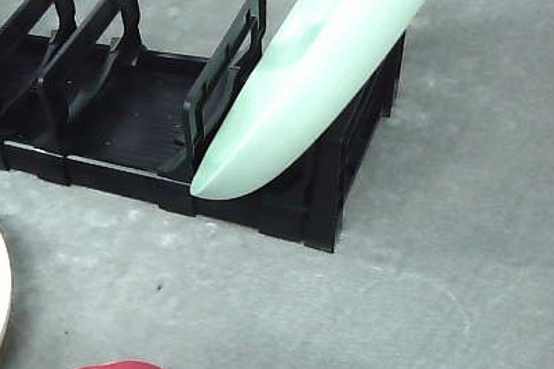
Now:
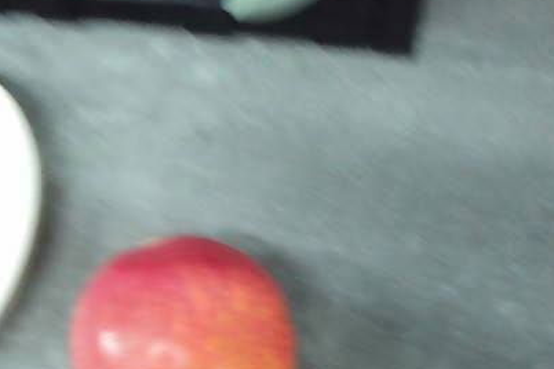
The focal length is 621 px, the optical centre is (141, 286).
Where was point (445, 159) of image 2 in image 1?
[356, 335]
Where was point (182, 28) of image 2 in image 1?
[155, 205]
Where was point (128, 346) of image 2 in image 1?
out of view
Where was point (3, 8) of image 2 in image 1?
[7, 167]
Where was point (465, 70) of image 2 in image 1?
[373, 270]
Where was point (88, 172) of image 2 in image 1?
[58, 306]
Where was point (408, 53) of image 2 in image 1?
[330, 250]
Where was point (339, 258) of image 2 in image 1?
out of view
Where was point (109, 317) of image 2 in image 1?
out of view
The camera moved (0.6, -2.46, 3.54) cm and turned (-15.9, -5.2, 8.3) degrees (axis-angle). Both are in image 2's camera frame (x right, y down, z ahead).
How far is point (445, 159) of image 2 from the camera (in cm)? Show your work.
Match in image 1: (356, 335)
Lens distortion: small
With the camera's turn undone = (356, 335) rotated by (15.9, 5.2, -8.3) degrees = (420, 122)
Disparity in y = 122 - 159 = -37 px
Pixels from centre = 122 - 286 = -164 px
Depth = (focal length * move down - pixels from centre * move ahead) / disparity = (621 * (-2.46) - (-164) * 3.54) / (-37) = (-1527.66 - (-580.56)) / (-37) = -947.1 / (-37) = 25.6 cm
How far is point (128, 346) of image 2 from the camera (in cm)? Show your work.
Match in image 1: out of view, so can't triangulate
Estimated depth ~ 19.3 cm
